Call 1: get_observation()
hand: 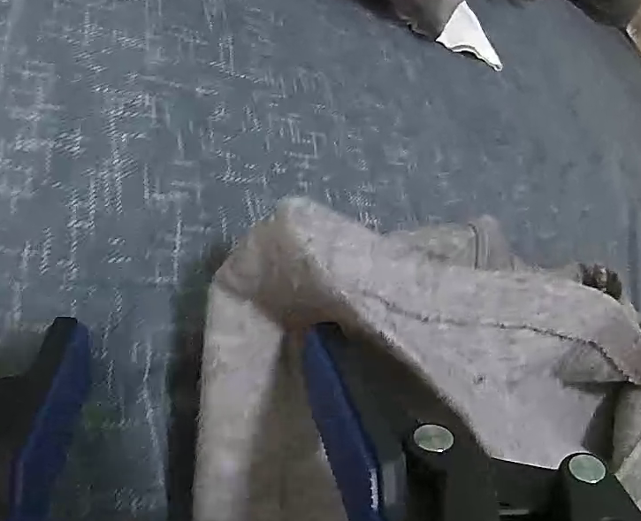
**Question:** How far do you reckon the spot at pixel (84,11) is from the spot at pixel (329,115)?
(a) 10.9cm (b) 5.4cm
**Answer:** a

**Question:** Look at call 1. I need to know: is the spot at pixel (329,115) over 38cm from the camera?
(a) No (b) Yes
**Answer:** a

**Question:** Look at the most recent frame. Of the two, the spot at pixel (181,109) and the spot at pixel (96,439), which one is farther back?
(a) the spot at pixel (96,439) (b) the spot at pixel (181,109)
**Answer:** b

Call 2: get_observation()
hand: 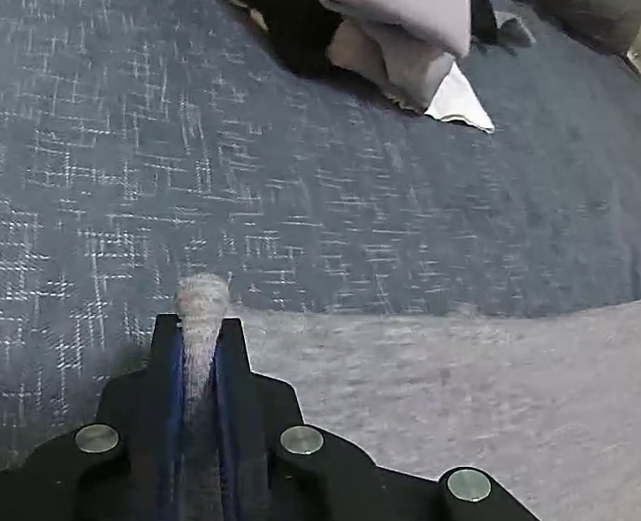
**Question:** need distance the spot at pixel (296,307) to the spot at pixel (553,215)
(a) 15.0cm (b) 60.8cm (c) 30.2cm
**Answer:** c

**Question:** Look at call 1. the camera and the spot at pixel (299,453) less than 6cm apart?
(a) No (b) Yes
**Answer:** a

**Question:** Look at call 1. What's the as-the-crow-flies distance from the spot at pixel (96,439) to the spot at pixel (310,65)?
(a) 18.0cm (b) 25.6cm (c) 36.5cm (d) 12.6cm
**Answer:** a

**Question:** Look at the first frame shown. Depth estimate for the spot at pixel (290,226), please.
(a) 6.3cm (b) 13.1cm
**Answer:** b

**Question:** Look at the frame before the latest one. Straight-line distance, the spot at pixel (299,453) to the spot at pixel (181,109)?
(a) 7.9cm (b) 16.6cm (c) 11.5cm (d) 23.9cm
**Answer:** c

